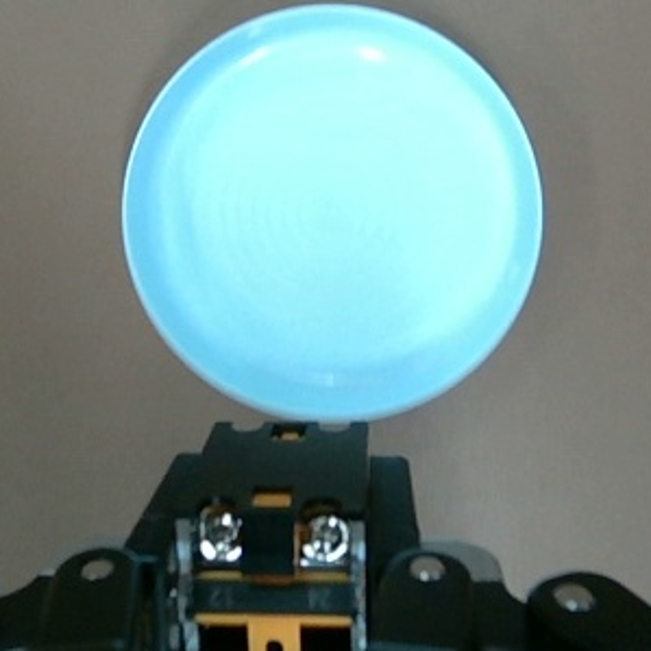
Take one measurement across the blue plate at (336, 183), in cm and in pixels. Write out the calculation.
Actual size ≈ 18.5 cm
Opposite edges: (125, 212), (541, 212)
Apparent size = 541 − 125 = 416 px
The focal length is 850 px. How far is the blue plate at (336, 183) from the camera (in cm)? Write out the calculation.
Distance from the camera = focal length × actual size / apparent size = 850 × 18.5 / 416 = 37.8 cm
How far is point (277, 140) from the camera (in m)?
0.382
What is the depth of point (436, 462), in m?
0.414
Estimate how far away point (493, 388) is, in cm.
40.7
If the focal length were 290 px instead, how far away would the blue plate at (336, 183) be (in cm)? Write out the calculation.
Distance from the camera = focal length × actual size / apparent size = 290 × 18.5 / 416 = 12.9 cm
